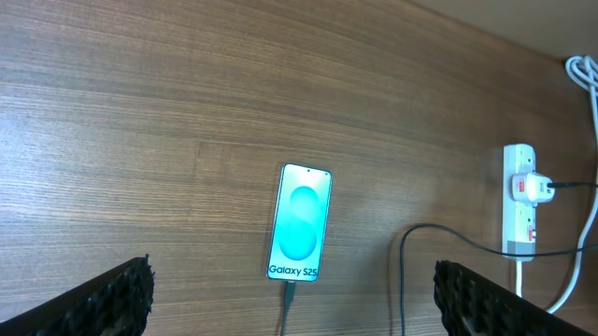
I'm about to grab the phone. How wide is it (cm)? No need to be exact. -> 7
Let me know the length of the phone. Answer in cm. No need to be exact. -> 15
